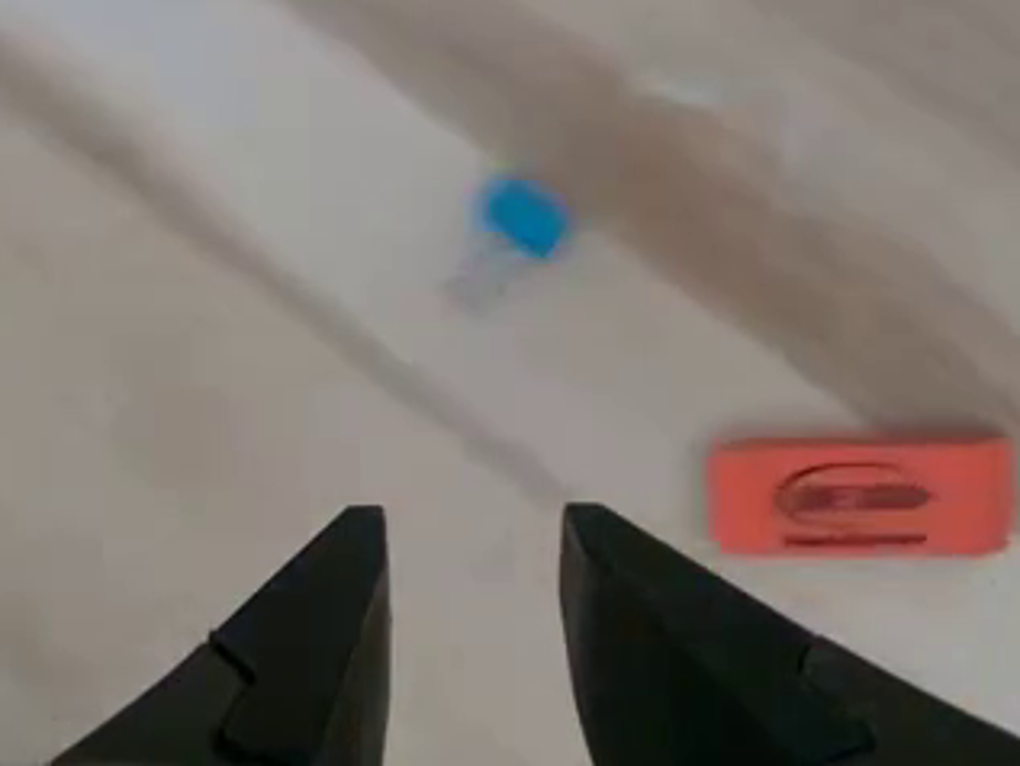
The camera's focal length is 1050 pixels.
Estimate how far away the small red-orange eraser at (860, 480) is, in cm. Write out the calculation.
Physical size ≈ 2.1 cm
Edges: (860, 439), (860, 555)
Size in the image = 555 − 439 = 116 px
Depth = focal length × physical size / size in the image = 1050 × 2.1 / 116 = 19.0 cm
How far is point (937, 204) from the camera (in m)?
0.17
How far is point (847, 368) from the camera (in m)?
0.18
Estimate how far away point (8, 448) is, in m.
0.23
